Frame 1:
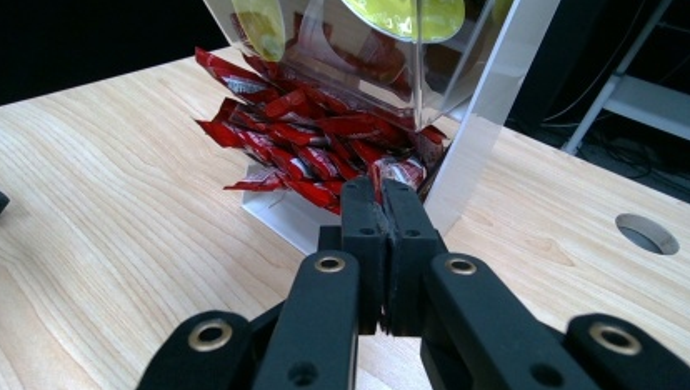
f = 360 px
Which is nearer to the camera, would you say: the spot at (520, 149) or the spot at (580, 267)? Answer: spot at (580, 267)
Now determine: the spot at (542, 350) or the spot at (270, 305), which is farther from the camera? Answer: spot at (270, 305)
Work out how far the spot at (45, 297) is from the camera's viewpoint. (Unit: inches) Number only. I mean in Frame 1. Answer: 8.5
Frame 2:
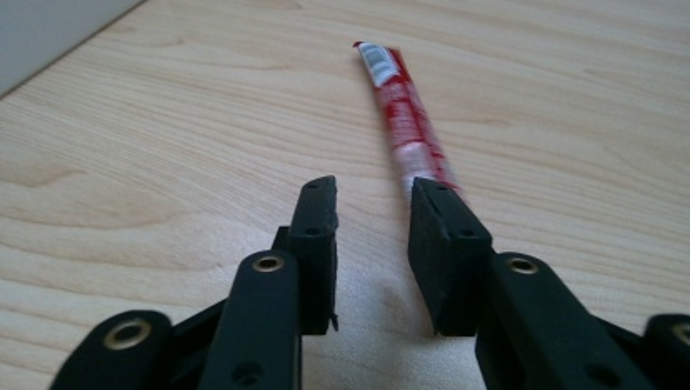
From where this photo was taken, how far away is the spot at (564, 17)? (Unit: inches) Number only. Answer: 9.5
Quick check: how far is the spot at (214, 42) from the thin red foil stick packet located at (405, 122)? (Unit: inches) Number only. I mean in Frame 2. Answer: 4.8
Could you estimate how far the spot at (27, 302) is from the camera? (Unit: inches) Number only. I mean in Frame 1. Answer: 8.4
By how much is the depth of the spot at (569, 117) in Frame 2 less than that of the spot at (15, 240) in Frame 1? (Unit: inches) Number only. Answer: 2.5
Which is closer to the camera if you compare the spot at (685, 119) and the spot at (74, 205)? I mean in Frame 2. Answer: spot at (74, 205)
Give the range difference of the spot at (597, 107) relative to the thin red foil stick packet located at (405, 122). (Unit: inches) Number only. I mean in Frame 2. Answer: 1.0
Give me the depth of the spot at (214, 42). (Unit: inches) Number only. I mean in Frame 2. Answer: 8.0
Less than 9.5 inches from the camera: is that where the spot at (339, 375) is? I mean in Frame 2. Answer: yes
